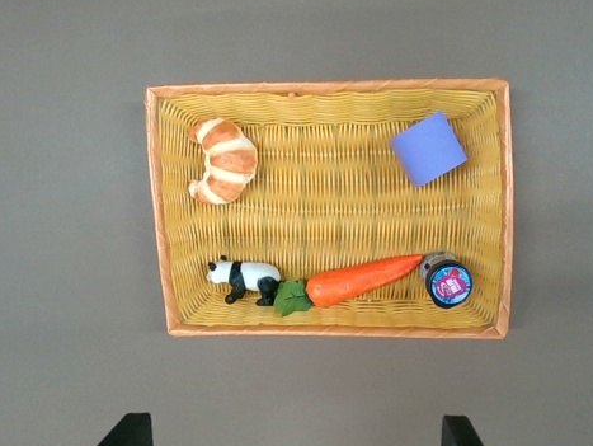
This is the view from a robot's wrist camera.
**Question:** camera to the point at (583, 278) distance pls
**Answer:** It's about 22.6 inches away.

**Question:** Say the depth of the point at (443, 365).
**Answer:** Around 23.7 inches.

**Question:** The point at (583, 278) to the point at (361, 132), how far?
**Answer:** Best guess: 12.7 inches.

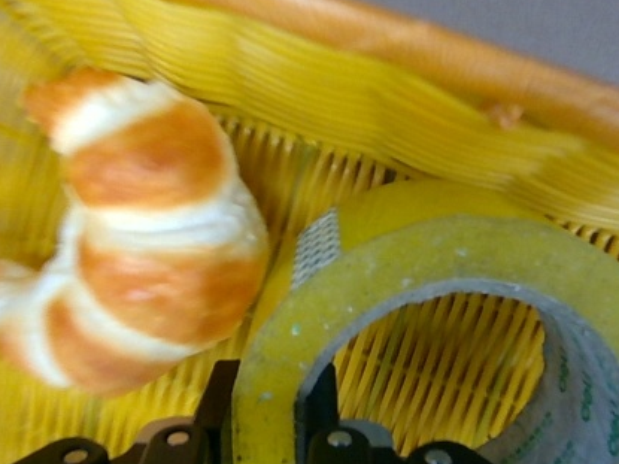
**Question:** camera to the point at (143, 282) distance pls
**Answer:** It's about 6.0 inches away.

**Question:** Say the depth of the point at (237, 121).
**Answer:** Around 7.5 inches.

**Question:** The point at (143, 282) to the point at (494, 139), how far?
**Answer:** Best guess: 3.9 inches.

